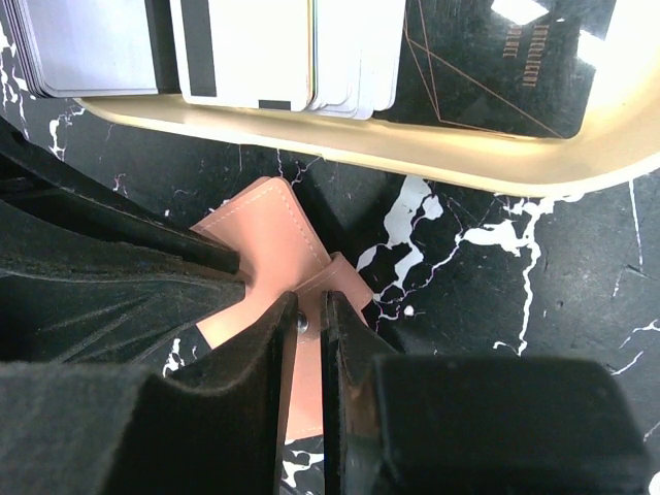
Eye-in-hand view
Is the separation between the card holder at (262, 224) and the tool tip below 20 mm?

No.

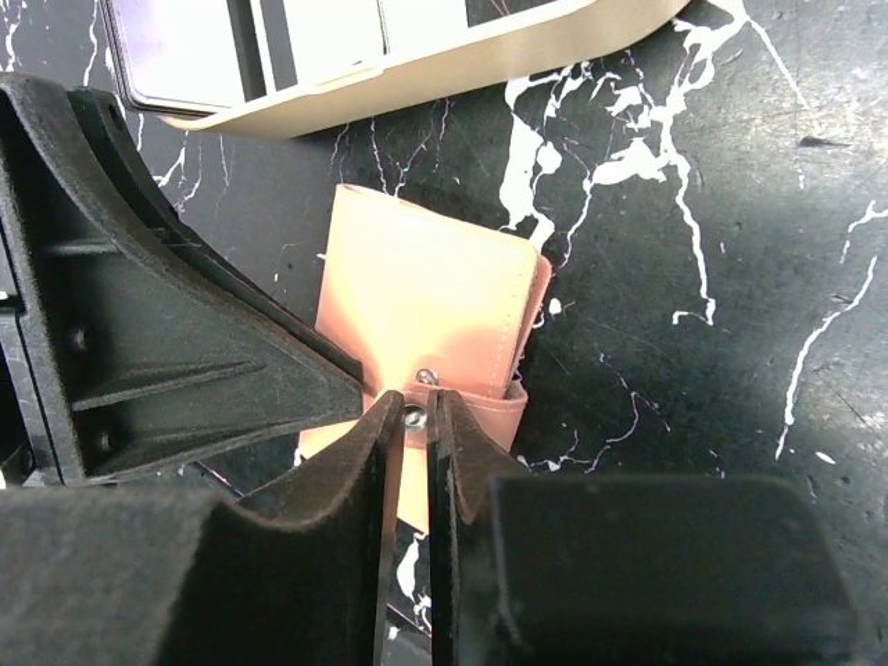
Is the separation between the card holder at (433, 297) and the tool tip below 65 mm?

Yes.

